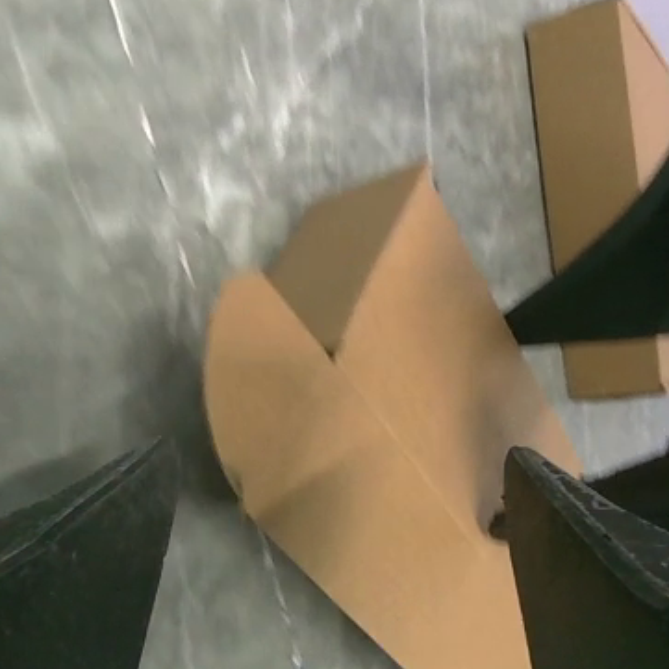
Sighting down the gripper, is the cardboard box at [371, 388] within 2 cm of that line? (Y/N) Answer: N
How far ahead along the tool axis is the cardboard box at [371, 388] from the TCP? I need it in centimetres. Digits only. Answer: 4.7
